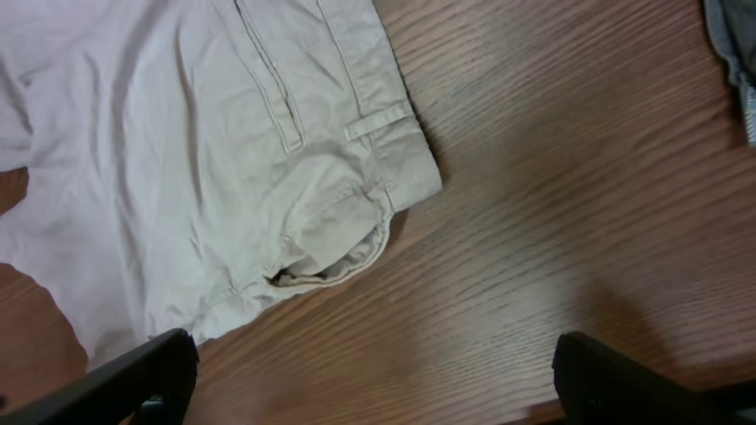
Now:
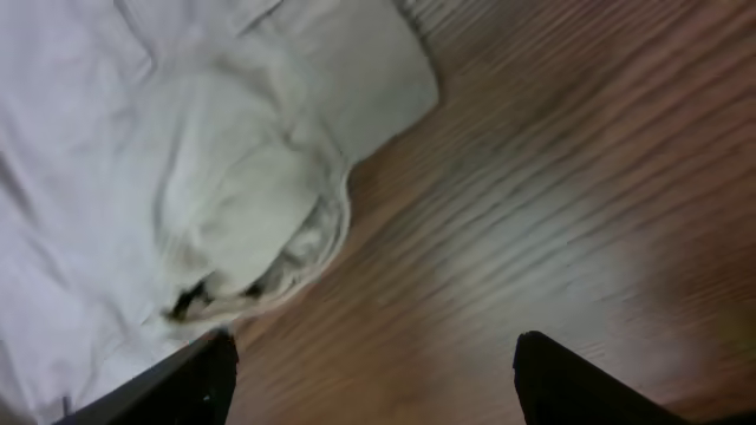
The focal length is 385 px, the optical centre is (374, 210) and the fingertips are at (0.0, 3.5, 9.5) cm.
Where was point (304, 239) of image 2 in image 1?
[360, 248]
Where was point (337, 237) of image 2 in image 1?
[378, 249]
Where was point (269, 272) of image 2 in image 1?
[334, 265]
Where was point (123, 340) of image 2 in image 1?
[230, 295]
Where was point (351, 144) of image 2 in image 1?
[397, 202]
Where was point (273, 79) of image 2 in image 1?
[362, 164]
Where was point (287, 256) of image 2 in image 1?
[347, 257]
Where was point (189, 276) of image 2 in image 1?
[289, 259]
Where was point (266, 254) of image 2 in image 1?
[341, 252]
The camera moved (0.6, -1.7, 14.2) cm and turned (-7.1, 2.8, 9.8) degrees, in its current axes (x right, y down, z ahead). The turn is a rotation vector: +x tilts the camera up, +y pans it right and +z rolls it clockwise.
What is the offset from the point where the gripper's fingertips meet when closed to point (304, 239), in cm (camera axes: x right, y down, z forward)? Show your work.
Match in image 1: (360, 248)
Lens distortion: small
With the camera's turn undone = (360, 248) rotated by (7.1, -2.8, -9.8) degrees = (344, 204)
Parallax in x = 344 - 304 = 40 px
Pixels from centre = 344 - 374 = -30 px
Depth = (focal length × move right - pixels from centre × move ahead) / parallax = (385 × 0.6 - (-30) × 14.2) / 40 = (231 - (-426)) / 40 = 657 / 40 = 16.4 cm
Right of the camera = (x - centre x) × depth / focal length = (304 - 374) × 16.4 / 385 = -3.0 cm
Down from the camera = (y - centre y) × depth / focal length = (239 - 210) × 16.4 / 385 = 1.2 cm
From the fingertips = (right, down, depth) - fingertips = (-3.0, 1.2, 16.4) - (0.0, 3.5, 9.5) = (-3.0, -2.3, 6.9) cm
Would the fingertips close on that exact spot? no
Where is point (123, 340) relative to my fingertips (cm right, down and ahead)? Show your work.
Match in image 1: (230, 295)
Lens distortion: small
With the camera's turn undone = (230, 295) rotated by (7.1, -2.8, -9.8) degrees = (224, 272)
Parallax in x = 224 - 123 = 101 px
Pixels from centre = 224 - 374 = -150 px
Depth = (focal length × move right - pixels from centre × move ahead) / parallax = (385 × 0.6 - (-150) × 14.2) / 101 = (231 - (-2130)) / 101 = 2361 / 101 = 23.4 cm
Right of the camera ≈ -15.5 cm
Down from the camera ≈ 8.0 cm
From the fingertips = (right, down, depth) - fingertips = (-15.5, 8.0, 23.4) - (0.0, 3.5, 9.5) = (-15.5, 4.5, 13.9) cm
Would the fingertips close on that exact spot? no
